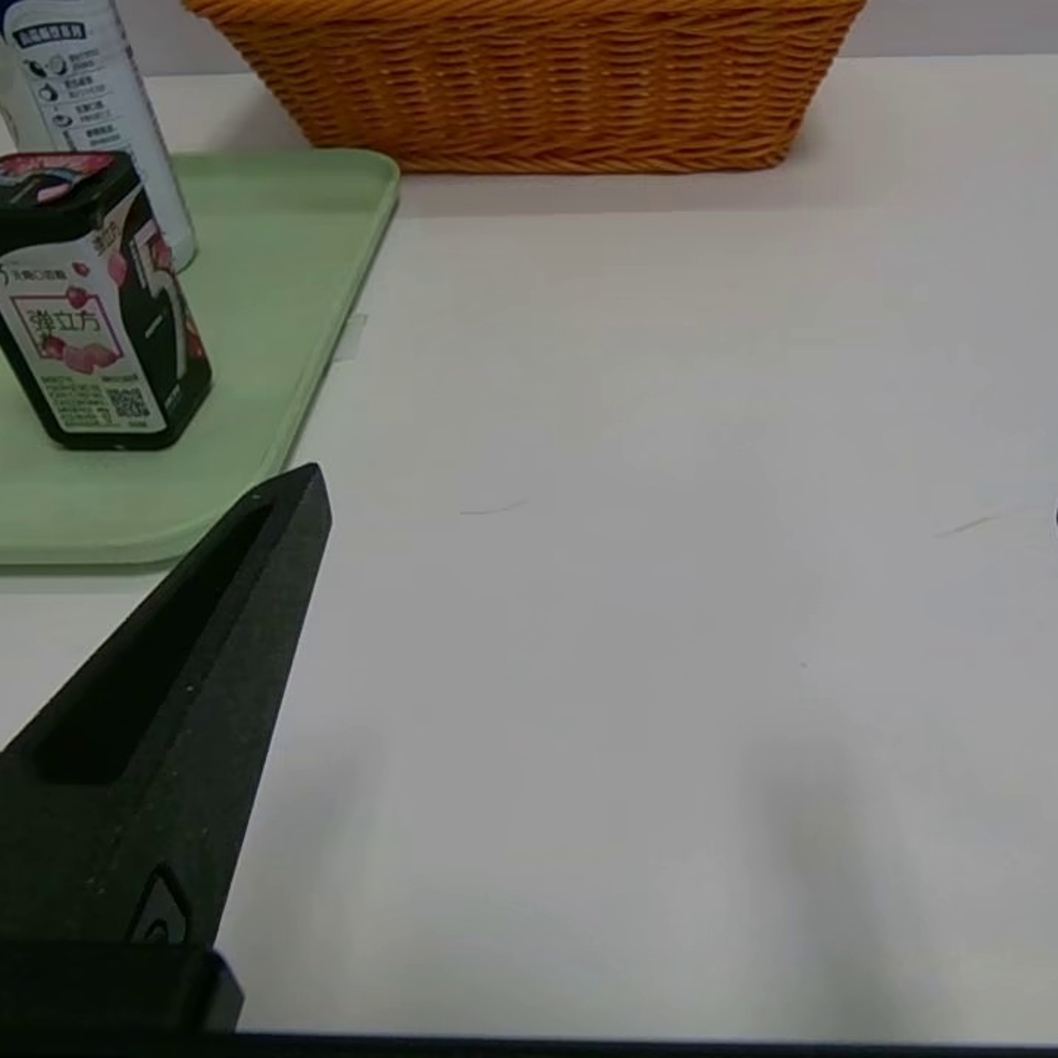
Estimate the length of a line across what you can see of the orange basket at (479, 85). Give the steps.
Actual size: about 24.1 cm
Edges: (268, 86), (817, 86)
Size in the image = 817 - 268 = 549 px
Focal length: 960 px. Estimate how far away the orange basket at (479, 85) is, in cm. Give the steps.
Distance from the camera = focal length * actual size / size in the image = 960 * 24.1 / 549 = 42.1 cm
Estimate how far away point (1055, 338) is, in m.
0.332
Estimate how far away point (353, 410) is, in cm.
30.7
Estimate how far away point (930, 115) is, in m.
0.510
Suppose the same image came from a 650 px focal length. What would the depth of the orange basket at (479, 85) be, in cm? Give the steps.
Distance from the camera = focal length * actual size / size in the image = 650 * 24.1 / 549 = 28.5 cm
